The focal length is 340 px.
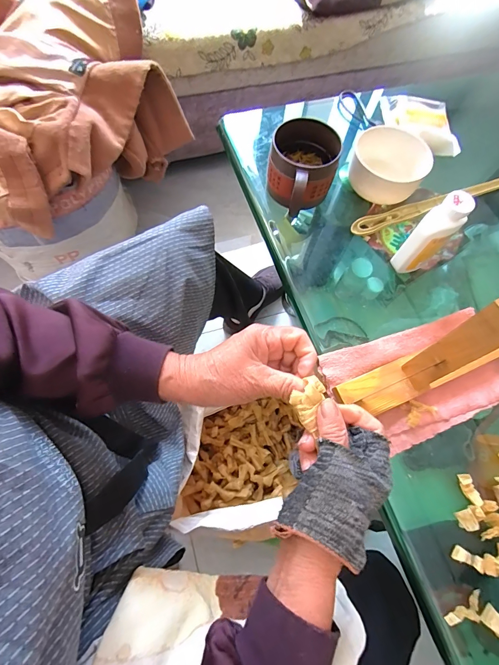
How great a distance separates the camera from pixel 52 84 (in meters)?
0.596

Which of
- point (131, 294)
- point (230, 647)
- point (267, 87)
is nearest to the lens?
point (230, 647)

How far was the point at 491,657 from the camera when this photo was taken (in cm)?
56.1

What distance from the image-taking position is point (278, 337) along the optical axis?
0.955ft

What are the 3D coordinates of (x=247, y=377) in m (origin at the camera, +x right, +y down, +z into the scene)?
(-0.002, 0.037, 0.276)

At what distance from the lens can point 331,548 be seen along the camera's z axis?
0.227 m

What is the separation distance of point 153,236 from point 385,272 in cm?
50.6

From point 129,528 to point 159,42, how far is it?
0.935 metres

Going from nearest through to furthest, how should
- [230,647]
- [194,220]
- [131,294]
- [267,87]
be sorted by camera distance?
[230,647]
[131,294]
[194,220]
[267,87]

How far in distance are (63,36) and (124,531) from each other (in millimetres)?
841

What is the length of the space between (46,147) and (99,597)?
2.137ft

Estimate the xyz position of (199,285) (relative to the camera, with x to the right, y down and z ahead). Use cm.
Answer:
(-7.4, -7.0, 49.9)

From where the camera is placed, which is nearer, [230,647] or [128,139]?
[230,647]

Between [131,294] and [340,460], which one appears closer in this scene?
[340,460]

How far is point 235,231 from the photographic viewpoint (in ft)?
3.475

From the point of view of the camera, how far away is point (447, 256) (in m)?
0.728

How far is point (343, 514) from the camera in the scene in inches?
9.22

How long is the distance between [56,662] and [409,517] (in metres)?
0.597

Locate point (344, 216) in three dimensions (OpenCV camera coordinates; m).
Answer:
(0.161, -0.199, 0.572)

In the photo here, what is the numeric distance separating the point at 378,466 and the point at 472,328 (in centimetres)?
13.8

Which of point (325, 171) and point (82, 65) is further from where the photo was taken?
point (82, 65)

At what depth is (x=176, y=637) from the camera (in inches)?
12.02

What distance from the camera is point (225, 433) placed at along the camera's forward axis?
2.315 ft
